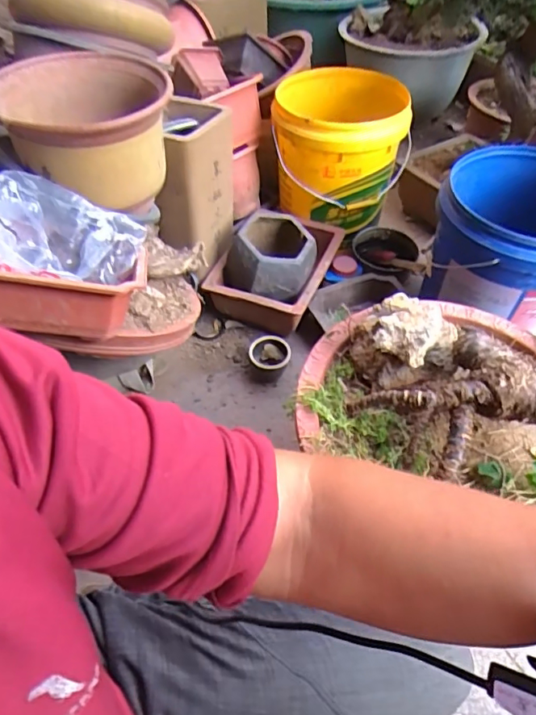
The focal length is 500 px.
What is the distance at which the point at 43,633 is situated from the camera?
20.7cm

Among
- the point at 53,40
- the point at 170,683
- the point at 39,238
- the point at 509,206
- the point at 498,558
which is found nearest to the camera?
the point at 498,558

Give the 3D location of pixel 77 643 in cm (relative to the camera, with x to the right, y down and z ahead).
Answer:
(-8.7, 13.1, 22.9)

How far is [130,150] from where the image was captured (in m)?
0.804

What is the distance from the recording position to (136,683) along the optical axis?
1.447 feet

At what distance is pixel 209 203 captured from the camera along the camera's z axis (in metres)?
1.037

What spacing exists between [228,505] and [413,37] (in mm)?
1570

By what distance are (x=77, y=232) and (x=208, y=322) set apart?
44.5 centimetres

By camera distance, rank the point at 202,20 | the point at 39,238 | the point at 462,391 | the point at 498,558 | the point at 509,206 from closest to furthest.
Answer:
the point at 498,558, the point at 462,391, the point at 39,238, the point at 509,206, the point at 202,20

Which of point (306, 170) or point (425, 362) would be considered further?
point (306, 170)

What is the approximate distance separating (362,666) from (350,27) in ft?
5.447

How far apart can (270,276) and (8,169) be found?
0.506 meters

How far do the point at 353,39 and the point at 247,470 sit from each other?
1.657m

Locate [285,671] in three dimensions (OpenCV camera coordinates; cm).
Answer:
(1.6, 28.1, 44.7)

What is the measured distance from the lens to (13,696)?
0.672 feet

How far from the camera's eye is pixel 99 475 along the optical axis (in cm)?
22.7

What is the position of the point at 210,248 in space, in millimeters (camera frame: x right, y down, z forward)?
(-127, -240, 1103)

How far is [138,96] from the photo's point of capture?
87.5 cm

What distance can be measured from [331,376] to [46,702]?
57.4cm

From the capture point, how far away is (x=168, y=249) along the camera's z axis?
3.142 ft

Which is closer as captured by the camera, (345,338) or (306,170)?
(345,338)

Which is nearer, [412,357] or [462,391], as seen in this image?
[462,391]

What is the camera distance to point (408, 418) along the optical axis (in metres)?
0.706
